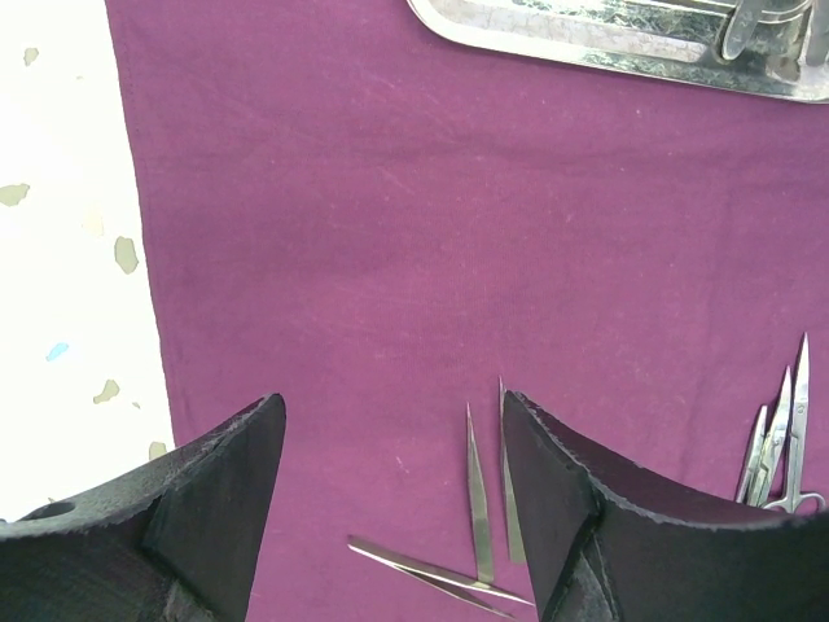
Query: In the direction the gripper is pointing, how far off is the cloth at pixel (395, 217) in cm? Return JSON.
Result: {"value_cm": 13.3}
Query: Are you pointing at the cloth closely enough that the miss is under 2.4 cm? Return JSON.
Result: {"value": false}
